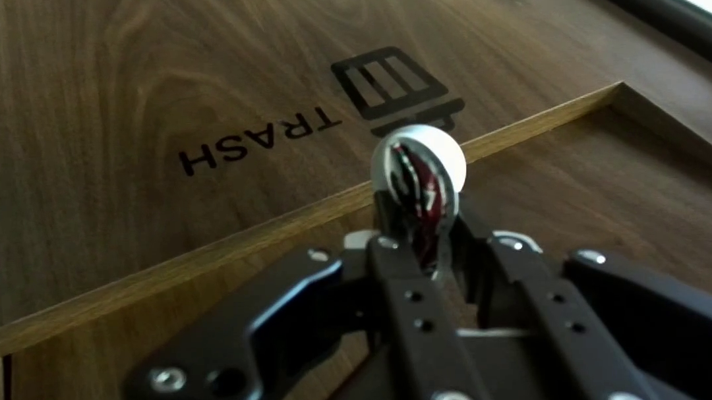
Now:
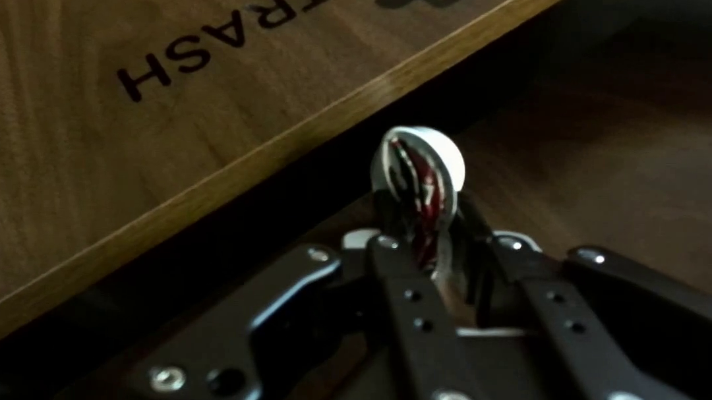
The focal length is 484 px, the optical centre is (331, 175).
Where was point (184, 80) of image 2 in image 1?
[226, 165]
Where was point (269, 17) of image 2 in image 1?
[293, 131]
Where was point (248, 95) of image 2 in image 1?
[270, 182]
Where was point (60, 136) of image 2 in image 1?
[131, 191]
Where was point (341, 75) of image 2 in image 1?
[338, 177]
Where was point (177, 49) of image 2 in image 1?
[224, 143]
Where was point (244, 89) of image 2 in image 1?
[268, 177]
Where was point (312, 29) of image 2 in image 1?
[322, 144]
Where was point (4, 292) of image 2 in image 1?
[74, 294]
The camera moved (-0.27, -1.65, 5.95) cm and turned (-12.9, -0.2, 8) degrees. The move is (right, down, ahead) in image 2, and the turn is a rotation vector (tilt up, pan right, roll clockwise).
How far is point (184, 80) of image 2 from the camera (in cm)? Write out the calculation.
Match in image 1: (226, 165)
Lens distortion: small
Corrected for the turn = (226, 165) rotated by (12.9, 0.2, -8) degrees = (217, 69)
Parallax in x = 217 − 184 = 33 px
Pixels from centre = 217 − 331 = -114 px
Depth = (focal length × move right − pixels from centre × move ahead) ÷ parallax = (484 × (-0.27) − (-114) × 5.95) ÷ 33 = (-130.68 − (-678.3)) ÷ 33 = 547.62 ÷ 33 = 16.6 cm
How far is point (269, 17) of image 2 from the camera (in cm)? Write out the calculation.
Match in image 1: (293, 131)
Lens distortion: small
Corrected for the turn = (293, 131) rotated by (12.9, 0.2, -8) degrees = (279, 23)
Parallax in x = 279 − 269 = 10 px
Pixels from centre = 279 − 331 = -52 px
Depth = (focal length × move right − pixels from centre × move ahead) ÷ parallax = (484 × (-0.27) − (-52) × 5.95) ÷ 10 = (-130.68 − (-309.4)) ÷ 10 = 178.72 ÷ 10 = 17.9 cm
